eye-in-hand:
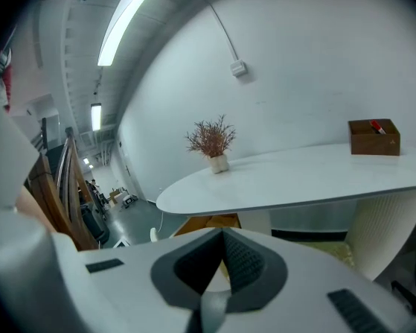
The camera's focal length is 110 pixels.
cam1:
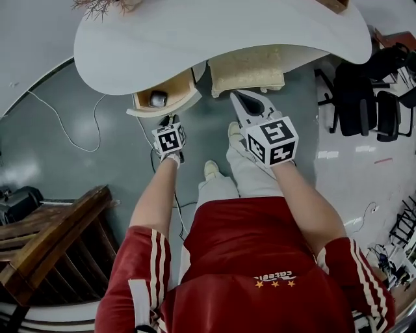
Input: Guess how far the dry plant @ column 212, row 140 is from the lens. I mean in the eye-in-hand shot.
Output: 51.0 centimeters
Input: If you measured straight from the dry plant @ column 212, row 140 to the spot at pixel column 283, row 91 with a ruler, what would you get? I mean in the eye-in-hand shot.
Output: 51.8 centimeters
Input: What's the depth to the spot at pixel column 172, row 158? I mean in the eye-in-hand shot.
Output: 139.0 centimeters
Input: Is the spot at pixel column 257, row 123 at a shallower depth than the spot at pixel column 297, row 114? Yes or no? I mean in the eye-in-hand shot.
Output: No
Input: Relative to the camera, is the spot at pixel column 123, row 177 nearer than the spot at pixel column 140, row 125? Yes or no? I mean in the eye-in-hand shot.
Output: No
